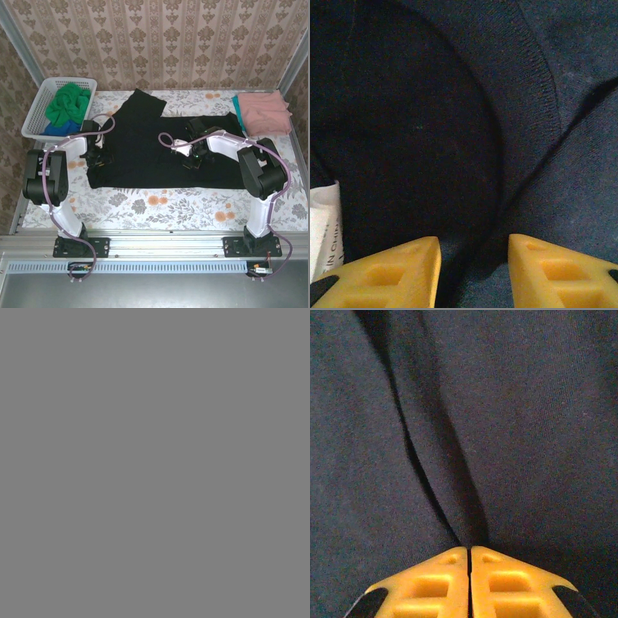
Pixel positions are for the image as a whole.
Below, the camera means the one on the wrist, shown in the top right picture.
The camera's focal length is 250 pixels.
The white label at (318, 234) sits 2.0 inches from the gripper's fingertips.
